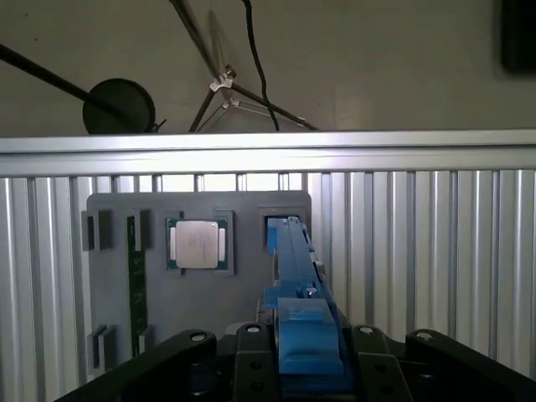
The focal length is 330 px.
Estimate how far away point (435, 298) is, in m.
0.31
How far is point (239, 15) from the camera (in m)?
1.08
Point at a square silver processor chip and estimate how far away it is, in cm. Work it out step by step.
Location: (196, 236)
Edge pixels: (196, 221), (196, 268)
Apparent span = 268 − 221 = 47 px
Actual span ≈ 4.1 cm
Distance from the camera = focal length × actual span / apparent span = 330 × 4.1 / 47 = 28.8 cm
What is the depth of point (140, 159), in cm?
30.5
